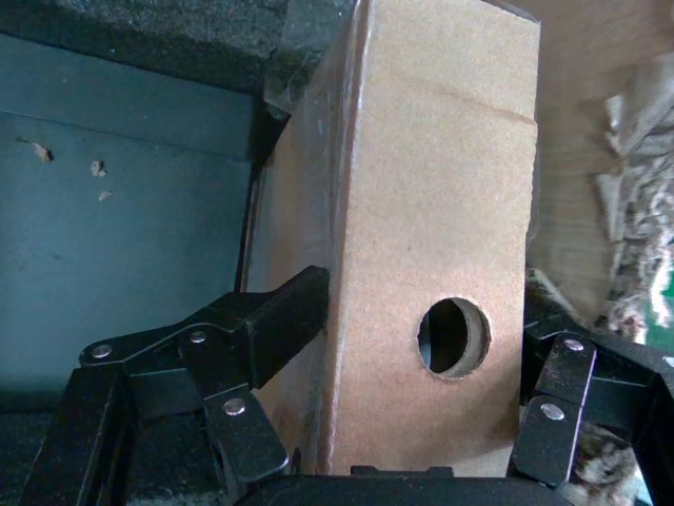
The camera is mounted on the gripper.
1. What is the depth value of the box located at (419, 190)?
0.115 meters
2. Report the depth value at the surface at (91, 272).
0.276 meters
3. what depth is the surface at (453, 433) at
0.114 meters
4. What's the spatial distance between the surface at (242, 113) and the box located at (419, 190)?
0.198 meters
5. The surface at (653, 389) and the surface at (212, 264): which is further from the camera?
The surface at (212, 264)
